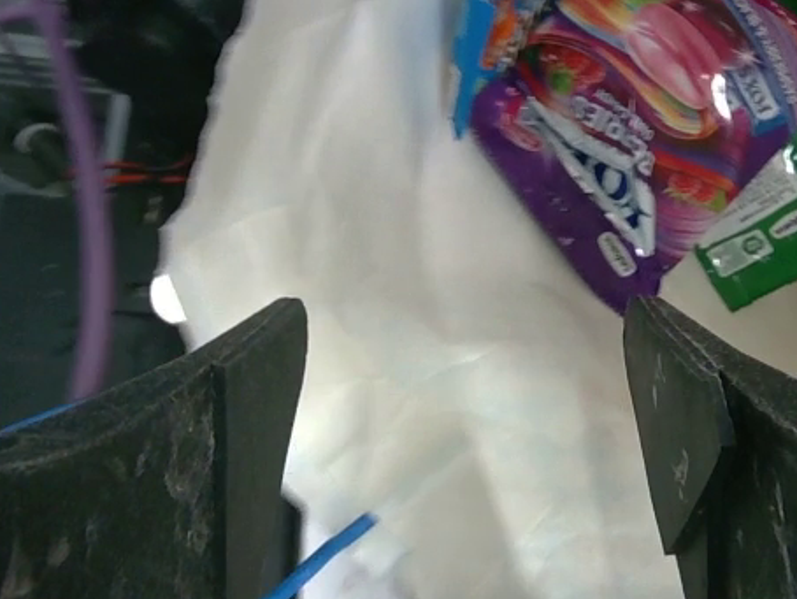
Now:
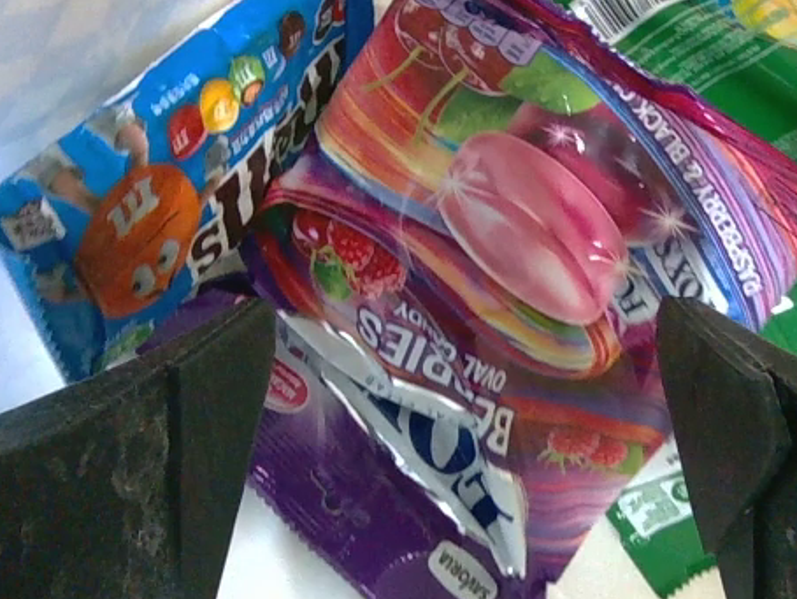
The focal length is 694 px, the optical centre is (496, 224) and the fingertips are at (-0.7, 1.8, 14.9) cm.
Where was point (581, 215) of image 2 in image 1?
[698, 50]
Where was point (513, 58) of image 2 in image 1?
out of view
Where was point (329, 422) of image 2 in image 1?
[550, 161]
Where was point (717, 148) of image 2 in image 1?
[776, 20]
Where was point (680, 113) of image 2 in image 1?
[756, 0]
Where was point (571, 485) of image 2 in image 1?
[681, 216]
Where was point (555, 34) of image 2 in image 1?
out of view
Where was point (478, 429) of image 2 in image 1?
[635, 160]
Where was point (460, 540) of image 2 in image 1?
[617, 232]
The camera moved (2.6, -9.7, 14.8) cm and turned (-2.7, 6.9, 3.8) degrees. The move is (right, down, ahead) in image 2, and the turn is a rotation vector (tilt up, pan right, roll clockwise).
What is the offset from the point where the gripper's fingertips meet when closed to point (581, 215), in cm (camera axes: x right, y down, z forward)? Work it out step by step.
In image 1: (698, 50)
Lens distortion: small
With the camera's turn undone = (698, 50) rotated by (2.7, -6.9, -3.8) degrees = (599, 10)
Shift in y = 10 − 215 = -205 px
Pixels from centre = 10 − 224 = -214 px
Depth = (focal length × move down − pixels from centre × move ahead) / shift = (694 × (-9.7) − (-214) × 14.8) / (-205) = (-6731.8 − (-3167.2)) / (-205) = -3564.6 / (-205) = 17.4 cm
Right of the camera = (x − centre x) × depth / focal length = (581 − 496) × 17.4 / 694 = 2.1 cm
Down from the camera = (y − centre y) × depth / focal length = (215 − 224) × 17.4 / 694 = -0.2 cm
From the fingertips = (right, down, depth) − fingertips = (2.1, -0.2, 17.4) − (-0.7, 1.8, 14.9) = (2.8, -2.0, 2.5) cm
Between the fingers? no
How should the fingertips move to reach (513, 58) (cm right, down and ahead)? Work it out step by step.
In image 1: out of view, so can't triangulate
Depth by eye ≈ 16.3 cm
Right of the camera = (x − centre x) × depth / focal length = (513 − 496) × 16.3 / 694 = 0.4 cm
Down from the camera = (y − centre y) × depth / focal length = (58 − 224) × 16.3 / 694 = -3.9 cm
From the fingertips = (right, down, depth) − fingertips = (0.4, -3.9, 16.3) − (-0.7, 1.8, 14.9) = (1.1, -5.7, 1.4) cm
Between the fingers? no
